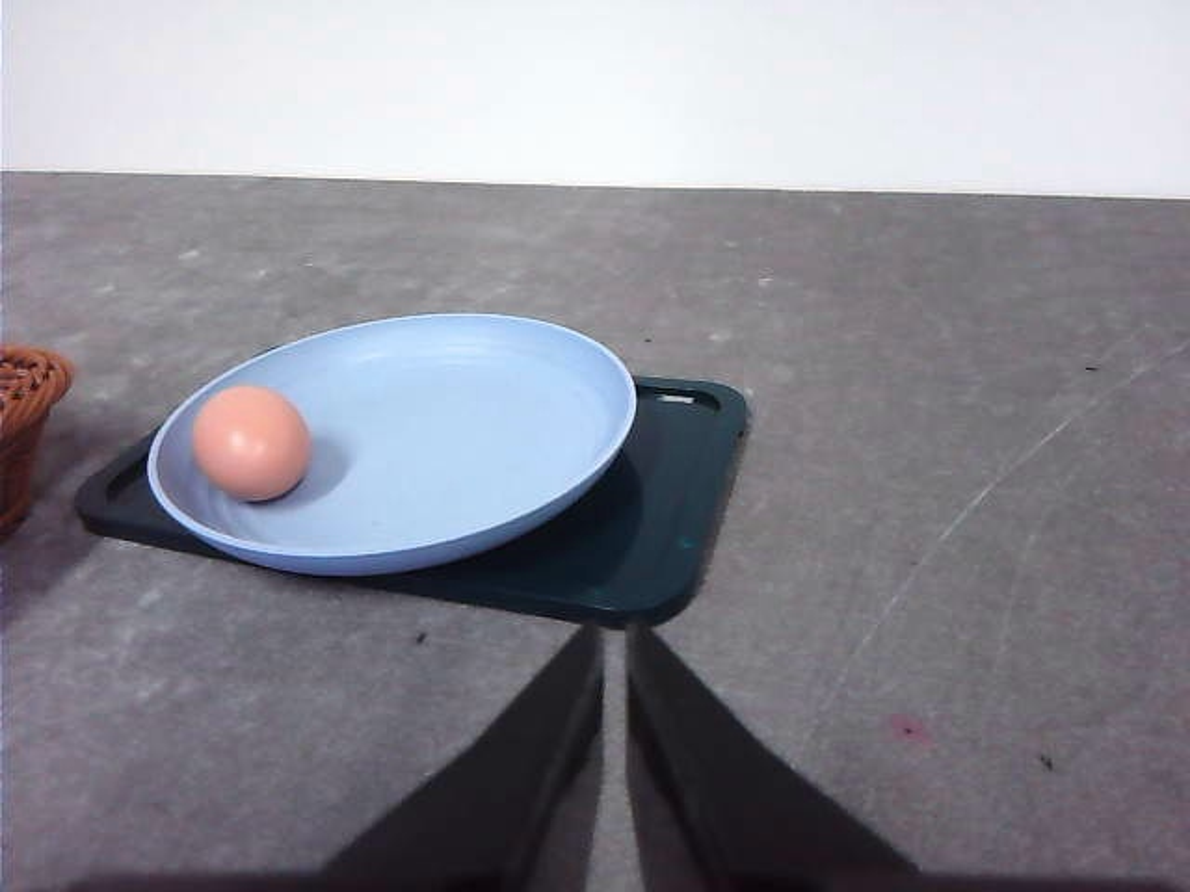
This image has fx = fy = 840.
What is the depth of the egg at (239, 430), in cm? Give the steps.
Physical size: about 4.9 cm
Opposite edges: (208, 399), (295, 486)
Size in pixels = sqrt((295 - 208)^2 + (486 - 399)^2) = 123 px
Depth = focal length * physical size / size in pixels = 840 * 4.9 / 123 = 33.5 cm
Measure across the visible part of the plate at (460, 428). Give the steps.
Physical size: about 18.8 cm
Opposite edges: (153, 493), (634, 397)
Size in pixels = sqrt((634 - 153)^2 + (493 - 397)^2) = 490 px
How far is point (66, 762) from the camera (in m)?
0.251
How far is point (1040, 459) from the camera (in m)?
0.358
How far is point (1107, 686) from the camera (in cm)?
25.8
